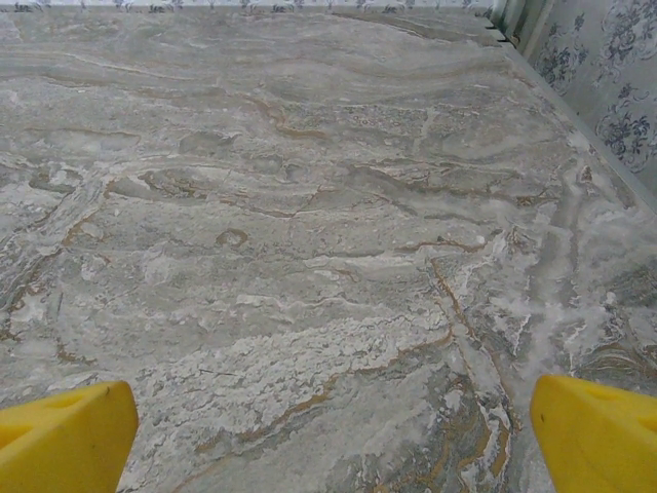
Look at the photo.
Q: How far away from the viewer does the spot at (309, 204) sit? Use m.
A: The camera sees the spot at (309, 204) at a depth of 0.212 metres.
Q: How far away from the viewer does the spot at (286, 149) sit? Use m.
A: The camera sees the spot at (286, 149) at a depth of 0.239 metres.
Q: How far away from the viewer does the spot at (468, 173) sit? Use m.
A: The camera sees the spot at (468, 173) at a depth of 0.237 metres.
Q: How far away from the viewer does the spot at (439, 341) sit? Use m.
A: The camera sees the spot at (439, 341) at a depth of 0.167 metres.
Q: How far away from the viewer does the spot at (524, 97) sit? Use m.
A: The camera sees the spot at (524, 97) at a depth of 0.298 metres.
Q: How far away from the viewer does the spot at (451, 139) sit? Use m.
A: The camera sees the spot at (451, 139) at a depth of 0.257 metres.
